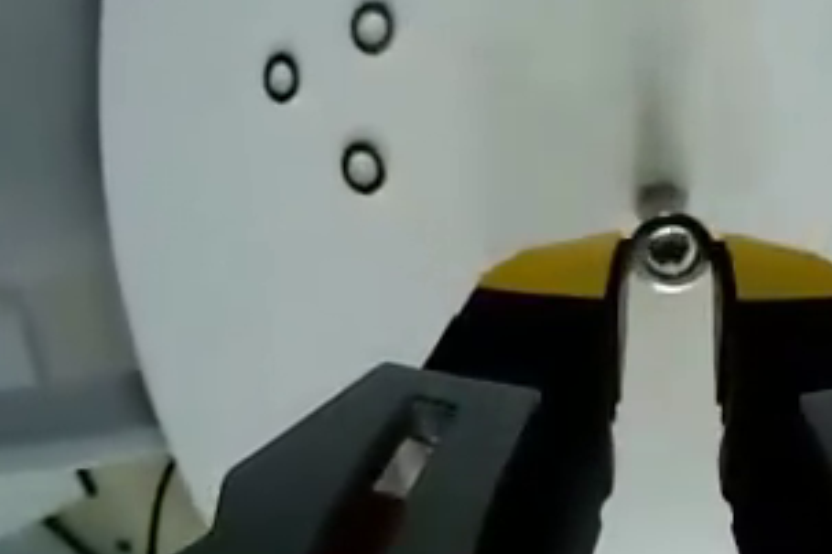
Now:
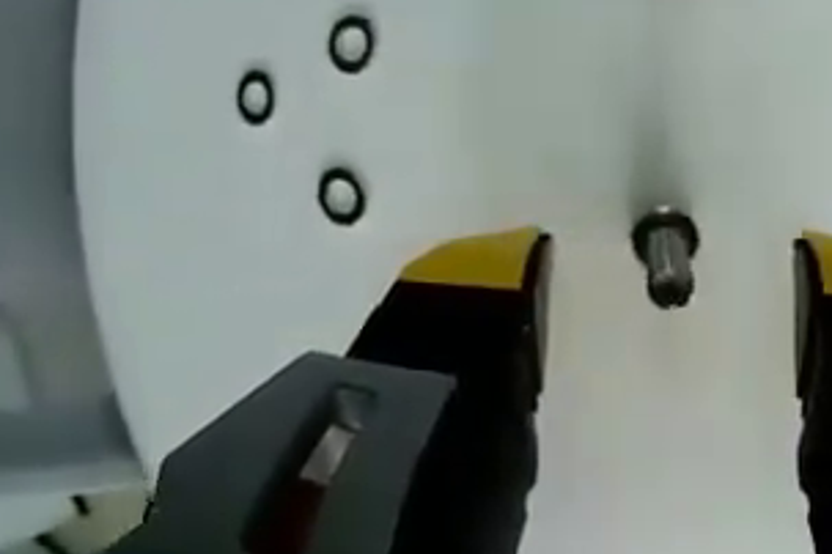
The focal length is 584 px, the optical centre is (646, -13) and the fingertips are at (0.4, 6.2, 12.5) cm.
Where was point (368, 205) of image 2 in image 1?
[388, 176]
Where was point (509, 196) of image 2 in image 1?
[520, 173]
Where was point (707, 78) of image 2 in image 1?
[700, 66]
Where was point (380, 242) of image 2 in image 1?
[399, 212]
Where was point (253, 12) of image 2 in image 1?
out of view
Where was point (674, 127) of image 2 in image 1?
[671, 111]
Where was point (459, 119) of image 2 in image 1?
[474, 98]
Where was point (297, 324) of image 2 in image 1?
[321, 293]
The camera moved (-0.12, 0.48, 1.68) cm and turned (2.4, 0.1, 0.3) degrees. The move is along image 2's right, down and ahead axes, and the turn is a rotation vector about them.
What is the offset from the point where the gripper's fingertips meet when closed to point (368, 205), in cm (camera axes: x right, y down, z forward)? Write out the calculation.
Same point in image 1: (388, 176)
Lens distortion: too large to triangulate
Estimated depth: about 16.0 cm
Right of the camera: about -8.8 cm
Down from the camera: about 6.9 cm
From the fingertips = (right, down, depth) - fingertips = (-8.8, 6.9, 16.0) - (0.4, 6.2, 12.5) = (-9.2, 0.7, 3.5) cm
Between the fingers? no
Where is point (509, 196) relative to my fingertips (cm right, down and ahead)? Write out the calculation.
Same point in image 1: (520, 173)
Lens distortion: small
With the camera's turn undone = (520, 173) rotated by (-2.4, -0.1, -0.3) degrees = (518, 201)
Shift in x = 518 - 509 = 9 px, too small to triangulate
Estimated depth: about 16.2 cm
Right of the camera: about -4.1 cm
Down from the camera: about 6.2 cm
From the fingertips = (right, down, depth) - fingertips = (-4.1, 6.2, 16.2) - (0.4, 6.2, 12.5) = (-4.5, 0.0, 3.7) cm
Between the fingers? no
